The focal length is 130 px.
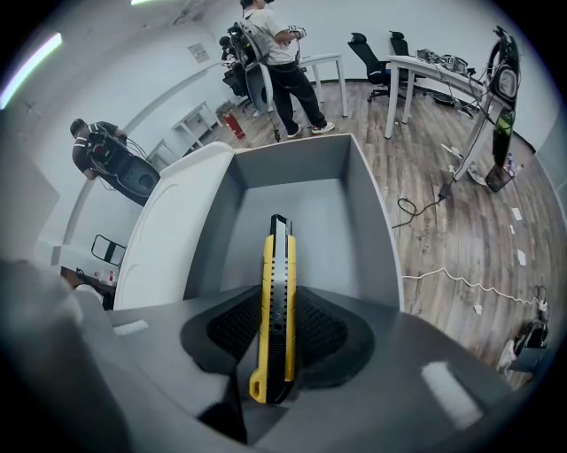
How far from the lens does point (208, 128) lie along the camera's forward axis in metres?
2.596

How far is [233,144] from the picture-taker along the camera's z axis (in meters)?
1.791

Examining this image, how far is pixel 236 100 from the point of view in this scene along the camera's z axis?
2689 millimetres

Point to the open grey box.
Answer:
[355, 220]

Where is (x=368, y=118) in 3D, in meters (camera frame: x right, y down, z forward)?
(0.975, -1.162, 1.107)

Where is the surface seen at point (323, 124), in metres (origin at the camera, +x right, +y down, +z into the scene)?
(0.441, -1.003, 1.155)

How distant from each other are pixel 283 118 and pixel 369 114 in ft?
3.359

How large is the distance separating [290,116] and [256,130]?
79.3 centimetres

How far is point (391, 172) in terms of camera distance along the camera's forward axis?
0.782 metres

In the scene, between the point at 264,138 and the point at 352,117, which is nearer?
the point at 352,117

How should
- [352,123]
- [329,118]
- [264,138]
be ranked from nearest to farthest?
[352,123], [329,118], [264,138]

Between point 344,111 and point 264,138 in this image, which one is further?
point 264,138

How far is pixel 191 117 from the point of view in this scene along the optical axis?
1895 mm

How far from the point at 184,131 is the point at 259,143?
7.131ft

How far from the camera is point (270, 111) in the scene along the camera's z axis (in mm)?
1955

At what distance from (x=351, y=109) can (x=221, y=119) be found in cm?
282.7

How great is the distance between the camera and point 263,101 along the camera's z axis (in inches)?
37.86

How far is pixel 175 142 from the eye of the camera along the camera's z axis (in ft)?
7.084
